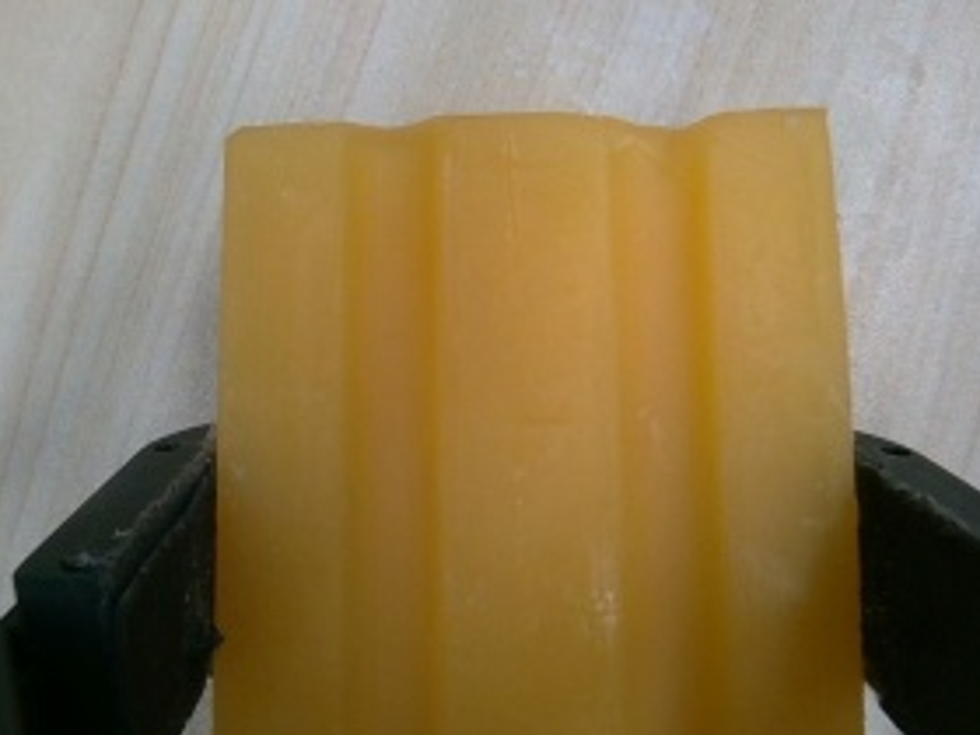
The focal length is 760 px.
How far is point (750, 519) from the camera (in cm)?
7.5
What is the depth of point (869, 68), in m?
0.117
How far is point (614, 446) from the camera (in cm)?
7.5
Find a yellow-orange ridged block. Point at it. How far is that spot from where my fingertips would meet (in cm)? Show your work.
Where the fingertips would meet: at (516, 471), depth ≈ 11.4 cm
Yellow-orange ridged block: at (540, 561), depth ≈ 7.4 cm
Forward = object depth - fingertip depth = 7.4 - 11.4 = -4.0 cm
Right of the fingertips ≈ -0.1 cm
Down from the fingertips ≈ 0.6 cm
Distance = sqrt(forward^2 + right^2 + down^2) = sqrt((-4.0)^2 + (-0.1)^2 + 0.6^2) = 4.0 cm
